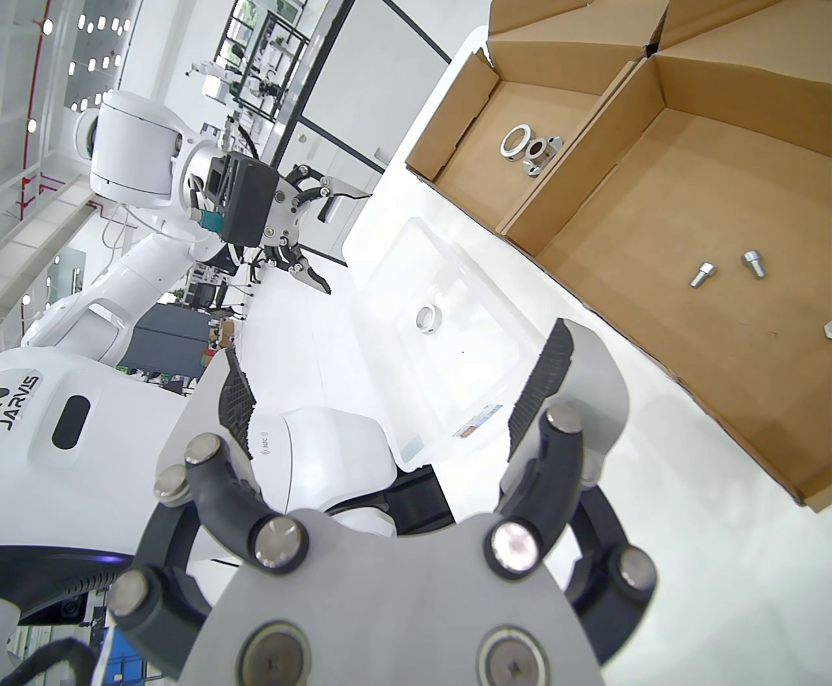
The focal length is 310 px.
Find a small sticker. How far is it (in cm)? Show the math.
Pixel: (475, 422)
Edge pixels: (459, 436), (497, 404)
Apparent size = sqrt((497 - 459)^2 + (436 - 404)^2) = 50 px
Actual size ≈ 5.6 cm
Distance from the camera = focal length * actual size / apparent size = 310 * 5.6 / 50 = 34.7 cm
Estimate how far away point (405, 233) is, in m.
0.467
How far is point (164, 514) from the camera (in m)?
0.073
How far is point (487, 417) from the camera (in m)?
0.350
